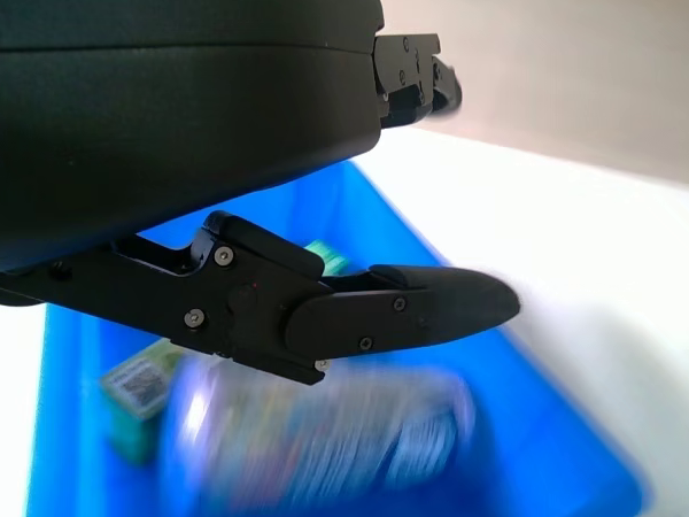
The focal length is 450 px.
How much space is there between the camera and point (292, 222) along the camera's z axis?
0.30m

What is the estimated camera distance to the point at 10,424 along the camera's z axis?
0.19 meters

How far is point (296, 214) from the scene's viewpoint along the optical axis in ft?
0.97

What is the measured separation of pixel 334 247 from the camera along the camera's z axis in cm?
29.9
